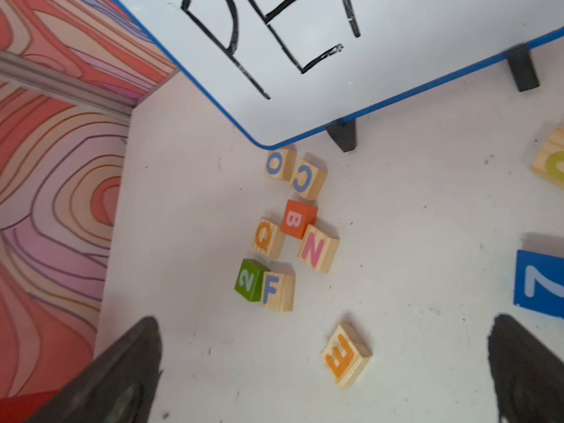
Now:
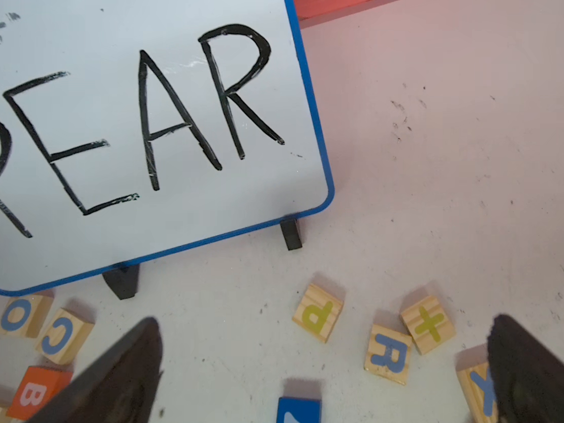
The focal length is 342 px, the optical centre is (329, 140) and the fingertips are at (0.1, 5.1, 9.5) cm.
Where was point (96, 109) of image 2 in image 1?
out of view
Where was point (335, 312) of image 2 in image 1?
out of view
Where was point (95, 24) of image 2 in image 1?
out of view
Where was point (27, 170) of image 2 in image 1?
[253, 35]
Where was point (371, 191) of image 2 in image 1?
out of view
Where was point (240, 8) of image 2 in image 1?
out of view
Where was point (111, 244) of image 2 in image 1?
[328, 101]
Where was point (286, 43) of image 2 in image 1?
out of view
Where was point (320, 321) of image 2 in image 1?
out of view
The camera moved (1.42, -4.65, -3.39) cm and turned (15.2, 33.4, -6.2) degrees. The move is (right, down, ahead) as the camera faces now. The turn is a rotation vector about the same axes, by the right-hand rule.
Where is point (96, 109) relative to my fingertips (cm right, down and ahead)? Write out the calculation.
Same point in image 1: out of view, so can't triangulate
Estimated depth ≈ 23.2 cm
Right of the camera = (x - centre x) * depth / focal length = (96 - 329) * 23.2 / 342 = -15.8 cm
Down from the camera = (y - centre y) * depth / focal length = (109 - 140) * 23.2 / 342 = -2.1 cm
Offset = (right, down, depth) - fingertips = (-15.8, -2.1, 23.2) - (0.1, 5.1, 9.5) = (-15.9, -7.2, 13.7) cm
Between the fingers? no
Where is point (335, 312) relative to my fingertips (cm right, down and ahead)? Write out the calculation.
Same point in image 1: out of view, so can't triangulate
Estimated depth ≈ 26.6 cm
Right of the camera ≈ 0.5 cm
Down from the camera ≈ 12.5 cm
Offset = (right, down, depth) - fingertips = (0.5, 12.5, 26.6) - (0.1, 5.1, 9.5) = (0.4, 7.4, 17.1) cm
Between the fingers? no
